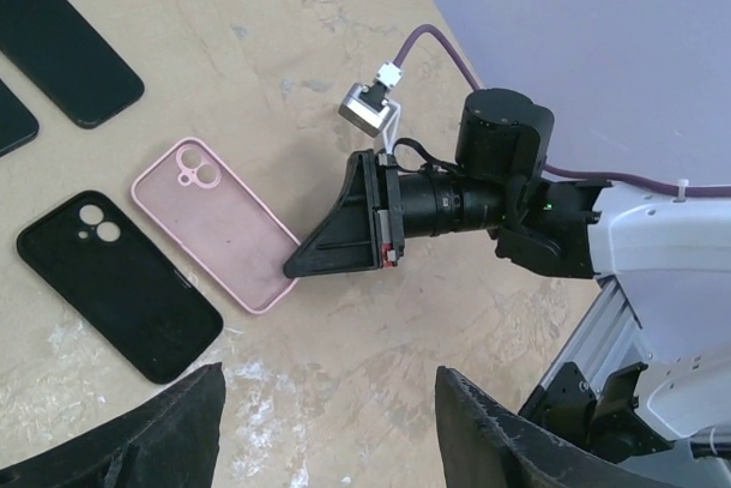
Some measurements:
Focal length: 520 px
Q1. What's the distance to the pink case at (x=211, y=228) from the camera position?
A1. 45.0 cm

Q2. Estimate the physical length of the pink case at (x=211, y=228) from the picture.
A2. 15.9 cm

